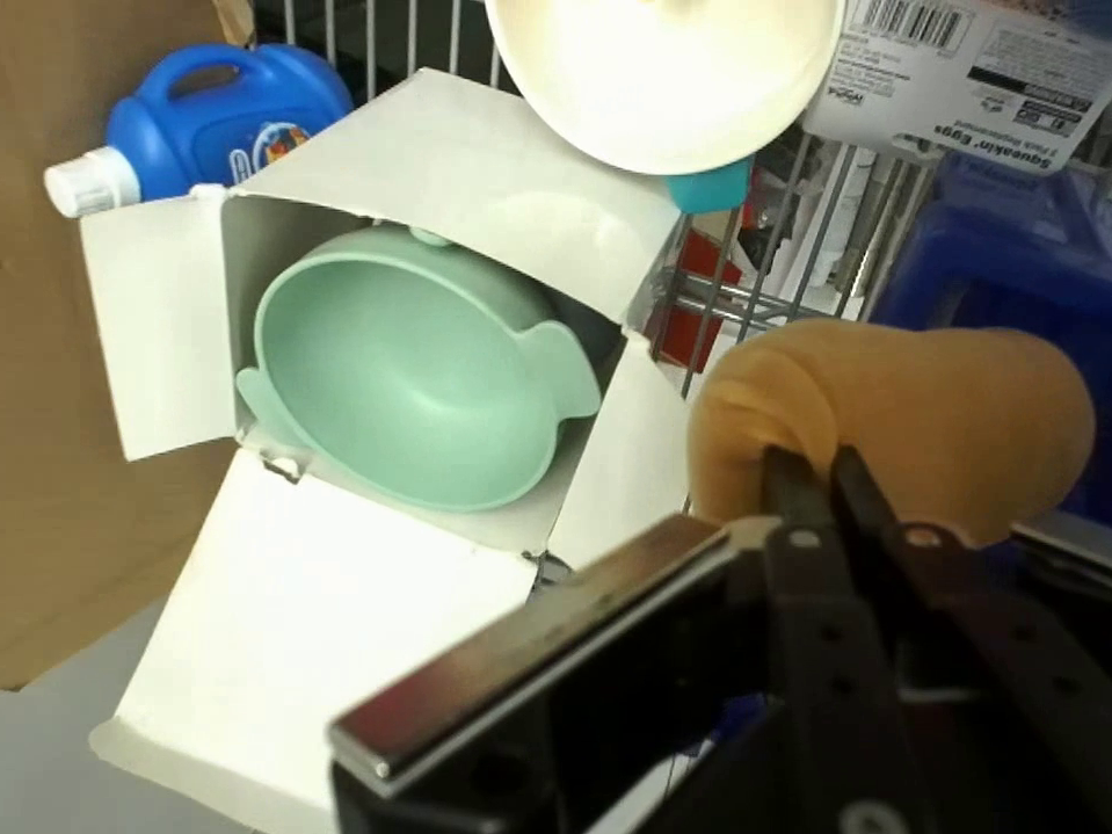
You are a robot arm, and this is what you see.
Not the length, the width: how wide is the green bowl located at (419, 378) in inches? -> roughly 4.6 inches
